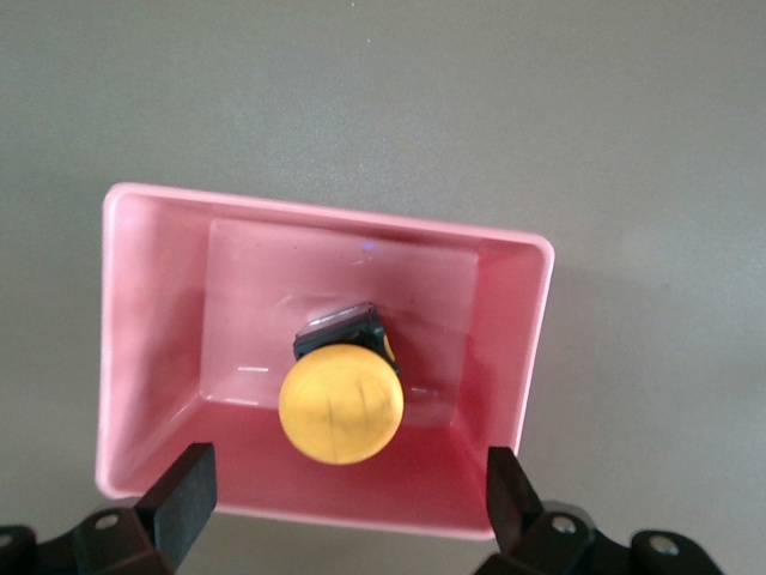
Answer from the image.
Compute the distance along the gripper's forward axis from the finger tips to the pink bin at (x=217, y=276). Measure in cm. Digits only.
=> 6.0
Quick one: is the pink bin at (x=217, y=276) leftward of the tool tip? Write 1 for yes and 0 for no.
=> 1
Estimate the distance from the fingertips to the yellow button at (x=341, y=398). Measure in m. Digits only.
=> 0.034
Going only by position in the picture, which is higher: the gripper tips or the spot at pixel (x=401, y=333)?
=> the spot at pixel (x=401, y=333)
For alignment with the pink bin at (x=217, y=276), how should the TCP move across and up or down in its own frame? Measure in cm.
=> left by 6.7, up by 5.9
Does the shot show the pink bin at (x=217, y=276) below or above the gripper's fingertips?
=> above
